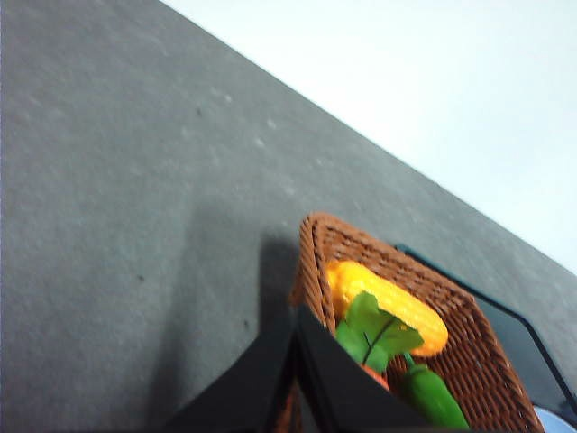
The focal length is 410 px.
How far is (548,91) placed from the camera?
0.77m

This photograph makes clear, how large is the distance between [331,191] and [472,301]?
0.22 m

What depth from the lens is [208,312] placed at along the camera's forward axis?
0.27 meters

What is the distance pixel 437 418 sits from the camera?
10.49 inches

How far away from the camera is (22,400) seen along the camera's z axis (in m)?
0.17

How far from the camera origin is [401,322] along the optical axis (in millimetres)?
245

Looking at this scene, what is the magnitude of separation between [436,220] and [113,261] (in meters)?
0.57

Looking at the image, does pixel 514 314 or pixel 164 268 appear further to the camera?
pixel 514 314

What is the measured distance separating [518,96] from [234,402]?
33.60 inches

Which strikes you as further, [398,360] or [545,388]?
[545,388]

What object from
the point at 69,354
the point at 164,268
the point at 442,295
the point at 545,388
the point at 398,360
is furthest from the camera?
the point at 545,388

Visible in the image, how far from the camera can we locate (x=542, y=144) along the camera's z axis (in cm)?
83.6

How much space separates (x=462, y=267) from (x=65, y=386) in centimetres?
55.6

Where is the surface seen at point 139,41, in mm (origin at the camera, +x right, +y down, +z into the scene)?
(-190, -207, 488)

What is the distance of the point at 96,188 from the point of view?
0.925 feet

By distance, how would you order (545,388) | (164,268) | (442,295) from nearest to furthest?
1. (164,268)
2. (442,295)
3. (545,388)

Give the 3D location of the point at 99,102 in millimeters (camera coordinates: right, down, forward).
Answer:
(-172, -97, 354)

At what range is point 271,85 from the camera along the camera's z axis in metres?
0.68

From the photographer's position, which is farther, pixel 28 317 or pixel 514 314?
pixel 514 314

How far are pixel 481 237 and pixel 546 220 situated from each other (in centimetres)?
27.8

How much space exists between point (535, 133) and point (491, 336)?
629 millimetres

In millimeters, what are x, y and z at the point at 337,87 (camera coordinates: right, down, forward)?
(69, -234, 750)

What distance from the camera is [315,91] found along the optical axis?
752mm
